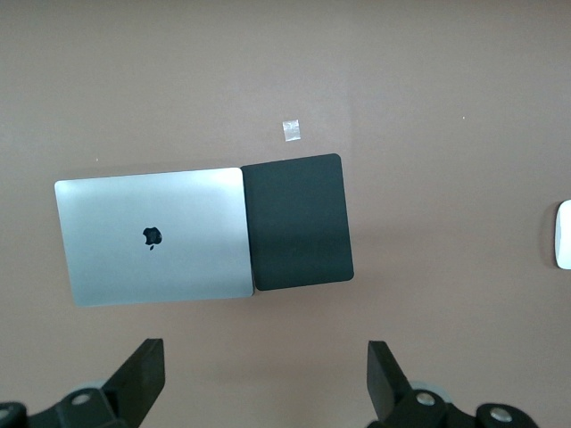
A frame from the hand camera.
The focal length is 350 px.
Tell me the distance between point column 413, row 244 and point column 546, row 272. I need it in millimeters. 224
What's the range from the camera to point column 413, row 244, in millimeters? 557
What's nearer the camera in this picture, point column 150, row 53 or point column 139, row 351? point column 139, row 351
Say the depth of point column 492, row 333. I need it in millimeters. 575
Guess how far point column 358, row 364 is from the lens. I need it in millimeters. 588
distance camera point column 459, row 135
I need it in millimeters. 531
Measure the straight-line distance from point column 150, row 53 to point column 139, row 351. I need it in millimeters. 515
